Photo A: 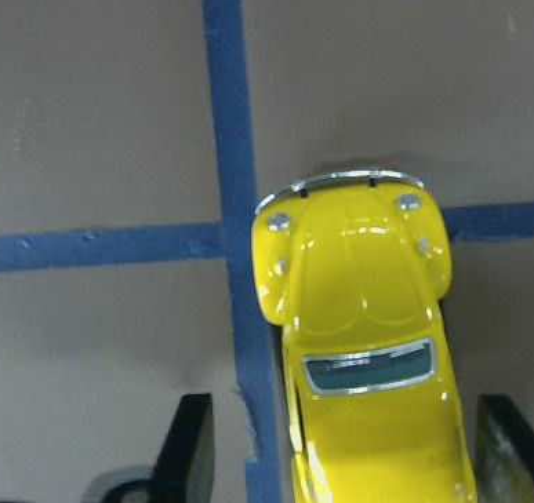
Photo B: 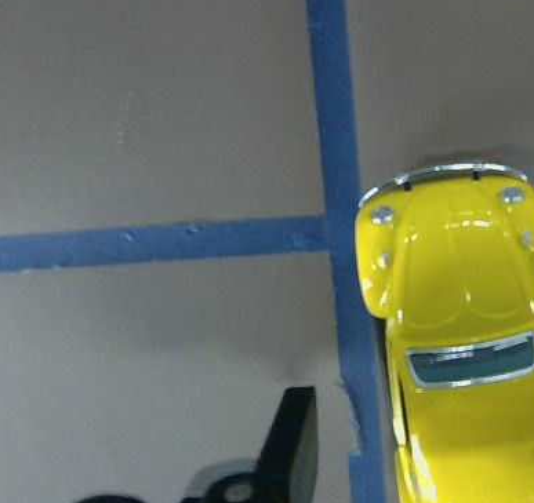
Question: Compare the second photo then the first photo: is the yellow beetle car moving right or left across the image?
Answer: Left.

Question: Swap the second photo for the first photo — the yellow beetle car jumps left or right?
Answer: Left.

